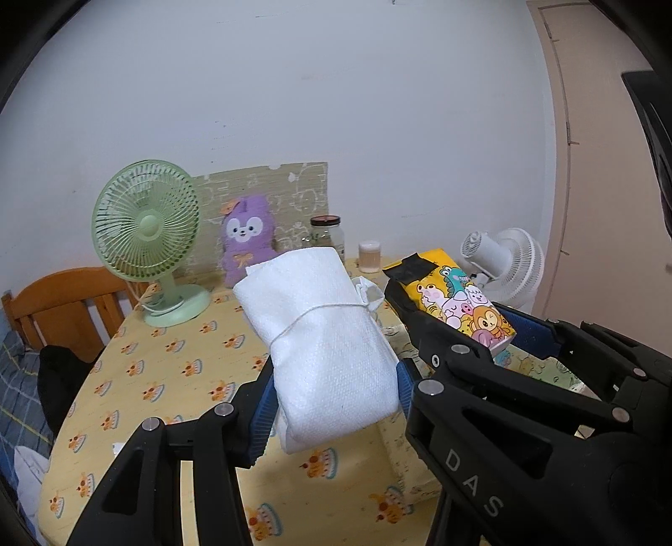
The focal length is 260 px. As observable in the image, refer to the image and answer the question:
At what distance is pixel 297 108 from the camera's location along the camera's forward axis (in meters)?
0.537

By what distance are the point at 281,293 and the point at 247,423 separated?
5.9cm

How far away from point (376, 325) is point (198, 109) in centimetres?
70.6

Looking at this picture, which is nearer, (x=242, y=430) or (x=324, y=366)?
(x=242, y=430)

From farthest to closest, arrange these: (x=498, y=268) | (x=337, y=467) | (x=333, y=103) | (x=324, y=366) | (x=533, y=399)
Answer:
(x=498, y=268) > (x=333, y=103) > (x=337, y=467) > (x=324, y=366) > (x=533, y=399)

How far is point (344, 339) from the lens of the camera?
0.349ft

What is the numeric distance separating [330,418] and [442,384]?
0.047m

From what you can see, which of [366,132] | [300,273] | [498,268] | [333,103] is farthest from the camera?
[498,268]

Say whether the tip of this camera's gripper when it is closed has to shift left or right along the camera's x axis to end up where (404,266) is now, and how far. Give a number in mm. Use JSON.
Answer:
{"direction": "right", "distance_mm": 37}

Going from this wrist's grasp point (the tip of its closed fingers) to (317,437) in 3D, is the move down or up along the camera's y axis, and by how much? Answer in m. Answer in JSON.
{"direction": "down", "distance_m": 0.022}

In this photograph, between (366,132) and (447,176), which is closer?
(366,132)

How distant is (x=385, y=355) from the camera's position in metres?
0.112

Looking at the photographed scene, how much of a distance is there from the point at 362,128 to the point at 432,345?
690mm

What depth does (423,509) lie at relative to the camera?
164 millimetres

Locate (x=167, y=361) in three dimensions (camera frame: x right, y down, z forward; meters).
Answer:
(-0.284, 0.112, 0.351)

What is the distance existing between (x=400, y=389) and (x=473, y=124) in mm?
929

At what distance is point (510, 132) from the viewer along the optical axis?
0.684 metres

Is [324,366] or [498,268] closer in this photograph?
[324,366]

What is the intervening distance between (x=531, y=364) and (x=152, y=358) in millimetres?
561

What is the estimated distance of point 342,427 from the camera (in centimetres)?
9.3

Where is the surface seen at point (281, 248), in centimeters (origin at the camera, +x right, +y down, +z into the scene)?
(-16.0, -12.6, 69.4)

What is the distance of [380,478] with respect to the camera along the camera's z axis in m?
0.201

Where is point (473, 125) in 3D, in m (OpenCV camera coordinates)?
(0.456, -0.569, 0.653)

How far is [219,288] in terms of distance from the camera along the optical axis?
59.7 cm

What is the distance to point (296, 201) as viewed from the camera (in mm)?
651

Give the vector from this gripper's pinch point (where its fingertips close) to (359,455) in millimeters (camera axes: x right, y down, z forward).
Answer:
(21, 129, 96)

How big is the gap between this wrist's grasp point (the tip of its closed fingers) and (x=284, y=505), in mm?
171
